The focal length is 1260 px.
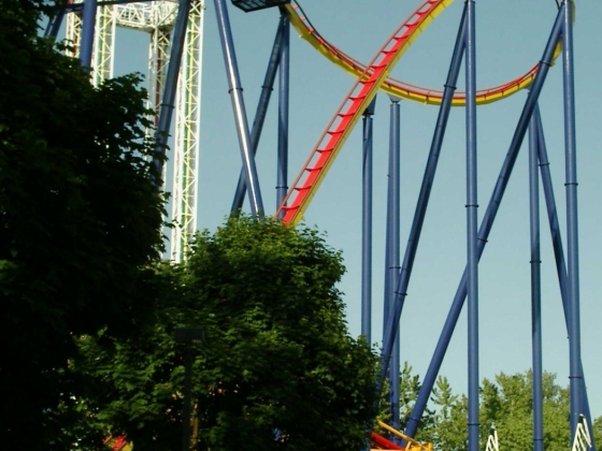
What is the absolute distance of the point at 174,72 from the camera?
27.3 meters

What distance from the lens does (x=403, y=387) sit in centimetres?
5509

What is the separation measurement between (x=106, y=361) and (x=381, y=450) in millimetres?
8820

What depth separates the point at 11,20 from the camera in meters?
12.9

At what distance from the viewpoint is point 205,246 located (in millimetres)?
23378

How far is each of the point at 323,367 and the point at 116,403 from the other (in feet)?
12.0

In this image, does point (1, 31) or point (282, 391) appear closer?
point (1, 31)

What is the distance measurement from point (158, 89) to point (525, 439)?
25742mm

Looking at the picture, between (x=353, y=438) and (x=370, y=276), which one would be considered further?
(x=370, y=276)

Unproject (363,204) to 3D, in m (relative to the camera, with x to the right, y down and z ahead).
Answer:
(1.73, -0.58, 34.58)

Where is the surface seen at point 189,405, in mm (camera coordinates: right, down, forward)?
(-1491, 2414, 16830)

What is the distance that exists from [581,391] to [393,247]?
6.78 metres

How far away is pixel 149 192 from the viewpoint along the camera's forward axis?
547 inches

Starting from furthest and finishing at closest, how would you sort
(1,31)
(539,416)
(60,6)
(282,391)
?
(539,416) → (282,391) → (60,6) → (1,31)

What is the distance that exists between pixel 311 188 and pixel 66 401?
16.8 m

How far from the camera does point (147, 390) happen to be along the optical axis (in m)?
21.4

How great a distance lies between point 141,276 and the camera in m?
13.8

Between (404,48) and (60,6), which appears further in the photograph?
(404,48)

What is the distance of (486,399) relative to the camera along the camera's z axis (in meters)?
67.0

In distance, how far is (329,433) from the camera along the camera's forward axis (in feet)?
72.3

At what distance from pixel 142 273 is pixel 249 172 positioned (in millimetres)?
13717

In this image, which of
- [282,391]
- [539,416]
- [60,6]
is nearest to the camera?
[60,6]

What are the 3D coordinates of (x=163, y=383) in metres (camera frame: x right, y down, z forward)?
(-2.31, 2.67, 21.19)
